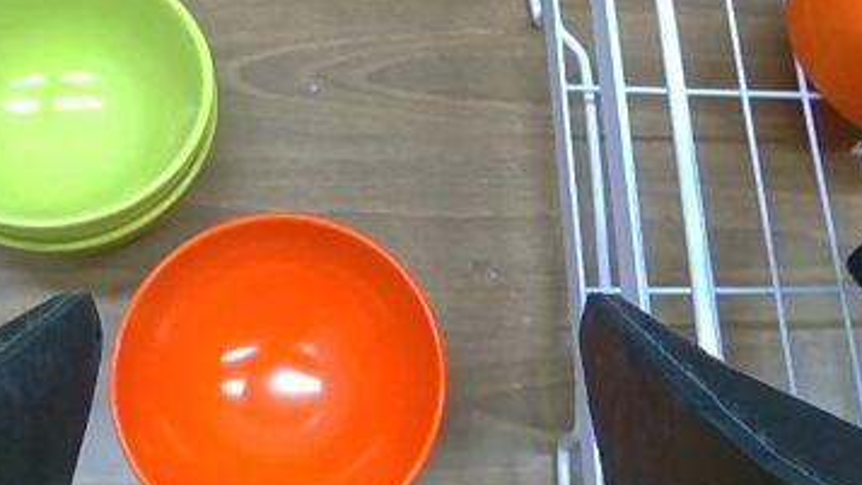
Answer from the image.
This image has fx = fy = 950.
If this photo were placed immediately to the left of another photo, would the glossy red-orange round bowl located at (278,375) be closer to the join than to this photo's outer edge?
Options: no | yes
no
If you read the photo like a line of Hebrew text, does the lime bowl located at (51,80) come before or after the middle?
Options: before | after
after
